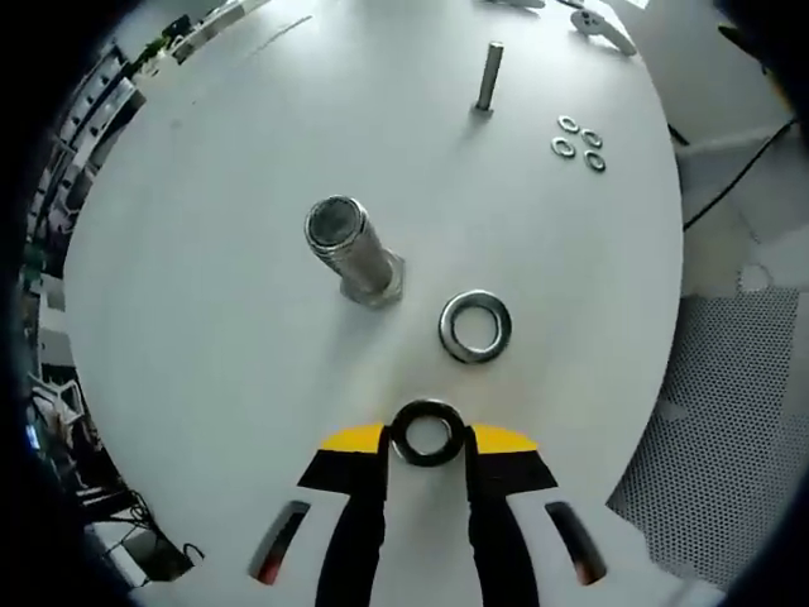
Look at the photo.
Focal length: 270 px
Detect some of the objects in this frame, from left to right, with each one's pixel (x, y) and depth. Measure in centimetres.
large metal bolt: [339, 230]; 6.8 cm
small metal washer: [560, 146]; 14.6 cm

